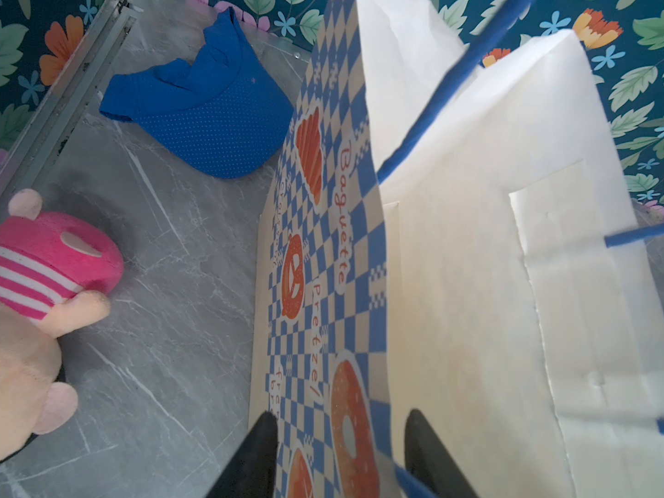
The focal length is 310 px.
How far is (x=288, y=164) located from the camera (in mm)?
199

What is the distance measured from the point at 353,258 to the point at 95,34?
20.68 inches

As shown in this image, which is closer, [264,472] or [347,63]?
[264,472]

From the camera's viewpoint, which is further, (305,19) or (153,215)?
(305,19)

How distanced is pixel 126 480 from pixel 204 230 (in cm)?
22.5

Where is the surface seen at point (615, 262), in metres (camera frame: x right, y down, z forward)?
(0.122, 0.006, 0.128)

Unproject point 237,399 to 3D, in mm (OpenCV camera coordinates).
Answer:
(-95, 142, 312)

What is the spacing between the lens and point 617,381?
12.5cm

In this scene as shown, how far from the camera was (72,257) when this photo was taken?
9.88 inches

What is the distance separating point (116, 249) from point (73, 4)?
1.070 ft

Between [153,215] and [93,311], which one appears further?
[153,215]

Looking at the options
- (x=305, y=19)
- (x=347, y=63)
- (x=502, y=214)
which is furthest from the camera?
(x=305, y=19)

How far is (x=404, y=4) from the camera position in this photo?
124 mm

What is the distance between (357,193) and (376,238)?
0.055 ft

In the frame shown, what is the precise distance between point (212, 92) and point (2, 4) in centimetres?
20.4

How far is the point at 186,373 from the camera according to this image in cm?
30.7

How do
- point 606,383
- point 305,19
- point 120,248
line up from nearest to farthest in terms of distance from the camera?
point 606,383 → point 120,248 → point 305,19

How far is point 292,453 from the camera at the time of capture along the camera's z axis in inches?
5.45

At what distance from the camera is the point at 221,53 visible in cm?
37.0

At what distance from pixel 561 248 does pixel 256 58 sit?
41.3 centimetres

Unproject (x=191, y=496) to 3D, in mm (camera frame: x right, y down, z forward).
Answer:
(-126, 210, 281)

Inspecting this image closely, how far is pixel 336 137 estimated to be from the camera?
0.364 ft

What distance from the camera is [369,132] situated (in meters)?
0.09
